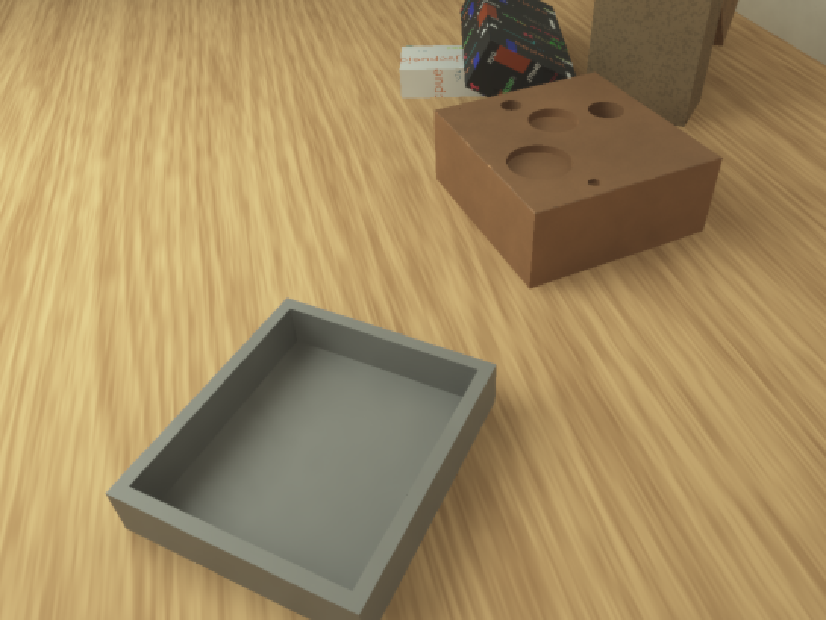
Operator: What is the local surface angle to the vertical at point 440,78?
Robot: 0 degrees
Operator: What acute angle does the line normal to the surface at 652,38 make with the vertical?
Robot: 90 degrees
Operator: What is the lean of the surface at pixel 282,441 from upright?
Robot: 90 degrees
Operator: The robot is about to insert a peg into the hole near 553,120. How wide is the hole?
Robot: 3.0 centimetres
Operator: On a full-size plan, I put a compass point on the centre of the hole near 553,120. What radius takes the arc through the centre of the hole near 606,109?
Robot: 3.5 centimetres
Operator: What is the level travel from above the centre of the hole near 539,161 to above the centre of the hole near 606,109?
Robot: 7.5 centimetres
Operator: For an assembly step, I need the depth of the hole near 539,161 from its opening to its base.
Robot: 0.5 centimetres
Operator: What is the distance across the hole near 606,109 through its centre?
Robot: 2.2 centimetres
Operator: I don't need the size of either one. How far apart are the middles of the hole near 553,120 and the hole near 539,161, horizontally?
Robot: 4.9 centimetres
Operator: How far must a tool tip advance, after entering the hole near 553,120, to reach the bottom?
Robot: 0.5 centimetres
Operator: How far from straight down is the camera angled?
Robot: 47 degrees
